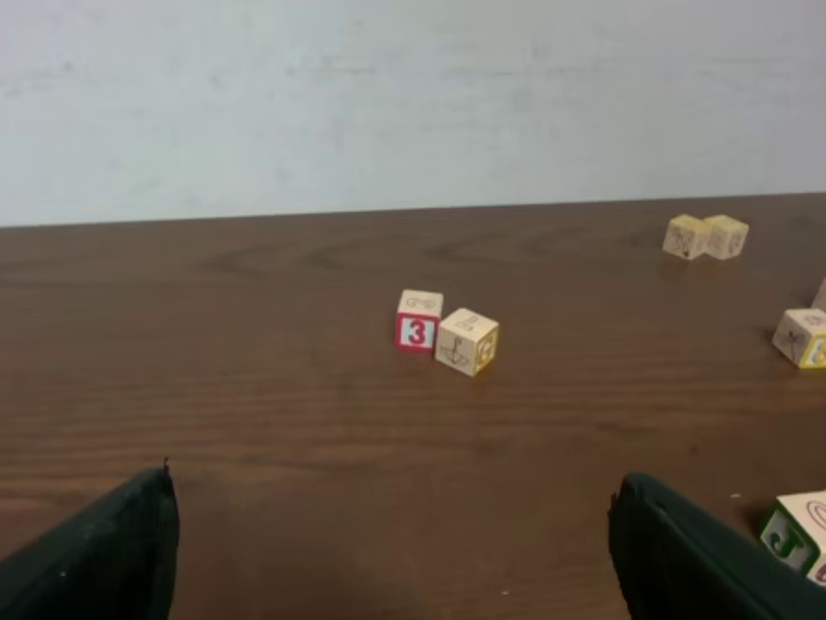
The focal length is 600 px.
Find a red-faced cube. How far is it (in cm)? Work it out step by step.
Position in the image: (418, 313)
Edges: (412, 350), (422, 292)
Span in pixels = √((422 − 412)² + (350 − 292)²) = 59 px
Real span ≈ 4.1 cm
Depth = focal length × real span ÷ span in pixels = 600 × 4.1 ÷ 59 = 41.7 cm
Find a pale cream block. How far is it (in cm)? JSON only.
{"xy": [815, 536], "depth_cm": 26.0}
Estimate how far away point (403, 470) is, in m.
0.324
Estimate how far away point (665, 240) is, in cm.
56.7
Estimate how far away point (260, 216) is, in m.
0.606
